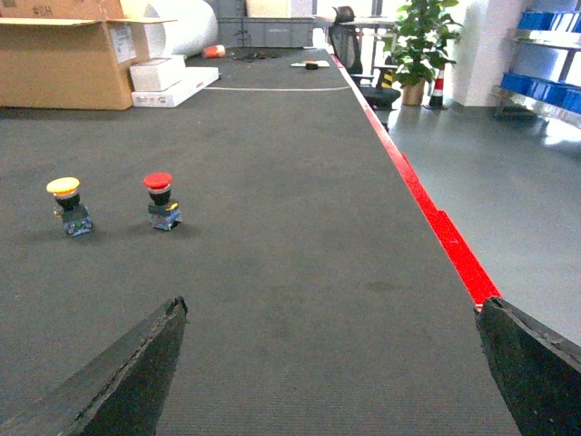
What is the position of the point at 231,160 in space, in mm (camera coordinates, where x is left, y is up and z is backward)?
(143, 144, -802)

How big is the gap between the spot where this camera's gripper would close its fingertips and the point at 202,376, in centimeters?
27.4

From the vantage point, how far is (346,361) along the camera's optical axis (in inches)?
13.67

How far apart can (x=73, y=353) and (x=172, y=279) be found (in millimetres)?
128

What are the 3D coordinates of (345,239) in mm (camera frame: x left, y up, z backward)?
(-70, -19, -531)

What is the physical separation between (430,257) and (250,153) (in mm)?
501

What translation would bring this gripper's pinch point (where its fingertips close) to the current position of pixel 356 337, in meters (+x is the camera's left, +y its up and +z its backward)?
(-0.051, -0.091, -0.270)

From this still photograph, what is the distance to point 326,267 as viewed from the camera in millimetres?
472

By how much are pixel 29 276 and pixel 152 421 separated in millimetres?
467

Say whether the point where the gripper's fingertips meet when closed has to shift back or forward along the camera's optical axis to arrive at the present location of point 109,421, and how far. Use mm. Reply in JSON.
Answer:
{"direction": "back", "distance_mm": 35}

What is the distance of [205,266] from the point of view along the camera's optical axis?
46.9cm

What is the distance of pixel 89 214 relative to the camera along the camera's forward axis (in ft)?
1.890

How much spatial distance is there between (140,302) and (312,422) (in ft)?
0.760

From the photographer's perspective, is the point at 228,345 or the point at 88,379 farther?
the point at 228,345

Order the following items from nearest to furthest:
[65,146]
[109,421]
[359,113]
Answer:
[109,421] < [65,146] < [359,113]

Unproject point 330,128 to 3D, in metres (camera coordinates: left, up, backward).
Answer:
(-0.093, 0.269, -1.008)

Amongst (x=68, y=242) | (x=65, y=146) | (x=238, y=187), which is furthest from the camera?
(x=65, y=146)

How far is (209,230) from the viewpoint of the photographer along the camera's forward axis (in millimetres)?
542

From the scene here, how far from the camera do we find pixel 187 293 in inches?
16.66

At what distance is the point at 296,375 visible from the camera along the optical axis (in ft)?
1.093

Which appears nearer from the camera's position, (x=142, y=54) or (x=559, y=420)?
(x=559, y=420)

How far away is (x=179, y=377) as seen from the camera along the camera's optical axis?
330 millimetres

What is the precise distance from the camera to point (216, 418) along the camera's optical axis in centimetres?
30.0

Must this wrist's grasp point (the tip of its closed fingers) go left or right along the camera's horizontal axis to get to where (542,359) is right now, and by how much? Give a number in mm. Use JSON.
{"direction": "right", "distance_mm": 44}

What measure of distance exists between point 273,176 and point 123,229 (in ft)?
0.992

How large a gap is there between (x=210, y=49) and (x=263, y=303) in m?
2.281

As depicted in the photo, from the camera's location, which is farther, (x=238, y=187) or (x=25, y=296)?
(x=238, y=187)
